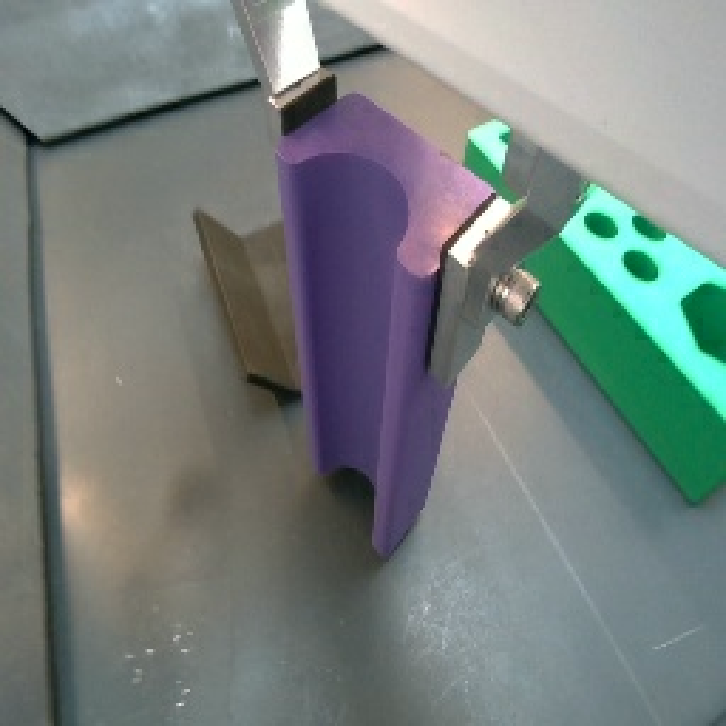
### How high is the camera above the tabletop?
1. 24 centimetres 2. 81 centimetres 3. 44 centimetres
1

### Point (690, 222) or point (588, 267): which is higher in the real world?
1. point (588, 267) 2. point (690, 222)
2

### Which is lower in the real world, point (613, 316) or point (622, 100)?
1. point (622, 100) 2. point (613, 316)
2

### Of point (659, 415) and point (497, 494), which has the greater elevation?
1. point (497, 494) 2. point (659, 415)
2

